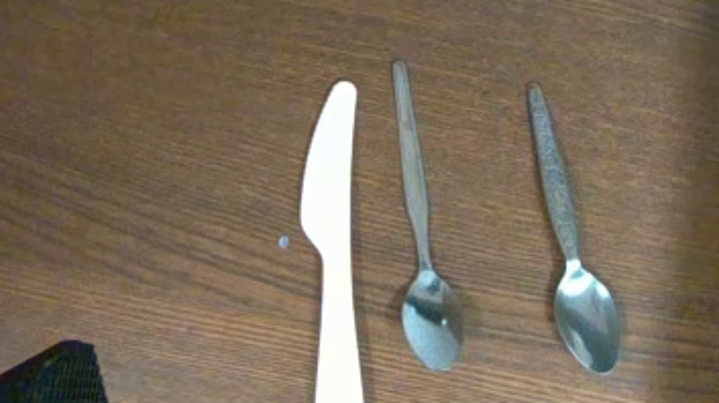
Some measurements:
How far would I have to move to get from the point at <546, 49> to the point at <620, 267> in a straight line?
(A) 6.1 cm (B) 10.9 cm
(B) 10.9 cm
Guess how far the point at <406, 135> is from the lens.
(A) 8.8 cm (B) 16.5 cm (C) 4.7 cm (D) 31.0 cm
(D) 31.0 cm
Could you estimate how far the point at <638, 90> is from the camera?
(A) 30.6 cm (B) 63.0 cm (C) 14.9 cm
(A) 30.6 cm
